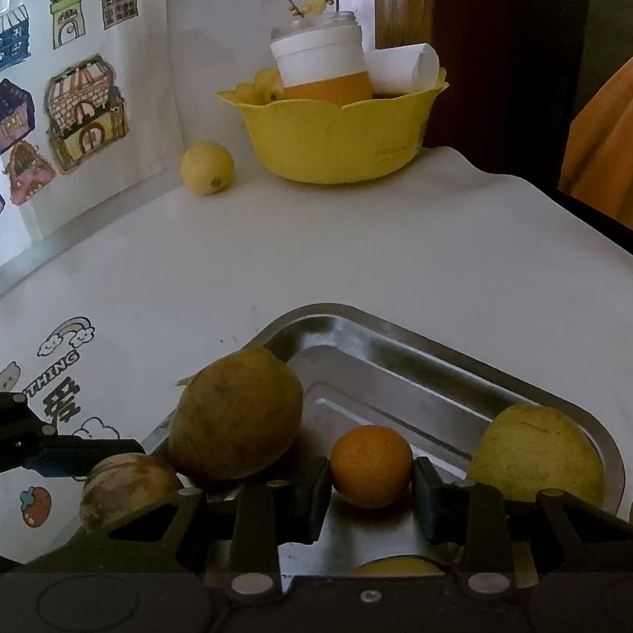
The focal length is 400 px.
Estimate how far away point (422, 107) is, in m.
0.29
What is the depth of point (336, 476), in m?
0.14
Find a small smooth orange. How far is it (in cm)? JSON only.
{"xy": [372, 466], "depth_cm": 13.8}
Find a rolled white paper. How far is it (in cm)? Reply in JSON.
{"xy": [410, 67], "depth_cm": 28.9}
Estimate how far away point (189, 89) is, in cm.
31.1
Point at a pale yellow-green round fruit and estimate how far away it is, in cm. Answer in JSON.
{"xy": [537, 458], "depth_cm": 12.0}
